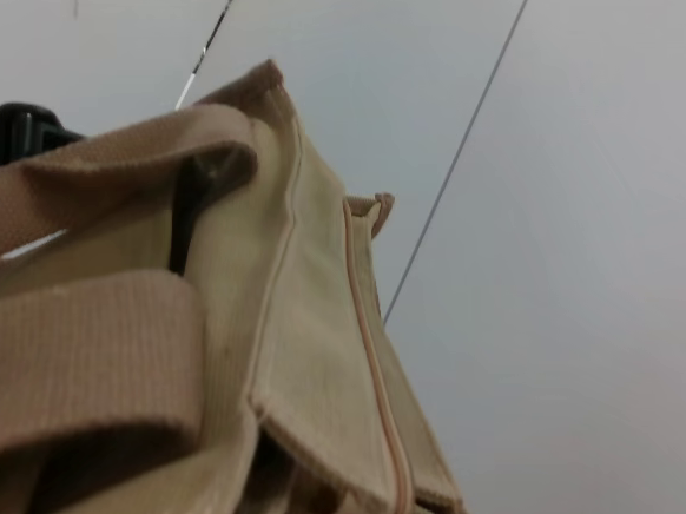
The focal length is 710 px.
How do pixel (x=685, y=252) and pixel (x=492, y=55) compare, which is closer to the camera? Pixel (x=685, y=252) is closer.
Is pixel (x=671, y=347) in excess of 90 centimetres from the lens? no
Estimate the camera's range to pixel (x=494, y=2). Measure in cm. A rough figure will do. Looks like 67 centimetres.
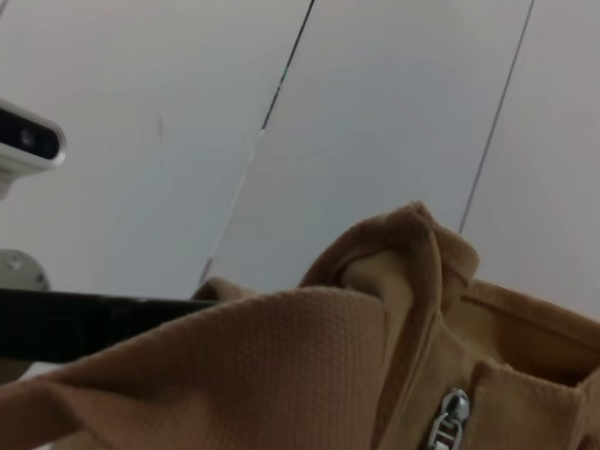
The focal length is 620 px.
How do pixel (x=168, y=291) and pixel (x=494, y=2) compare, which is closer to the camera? Pixel (x=494, y=2) is closer.
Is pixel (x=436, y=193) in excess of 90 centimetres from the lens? no
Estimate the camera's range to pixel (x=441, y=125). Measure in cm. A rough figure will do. Looks like 74 centimetres.
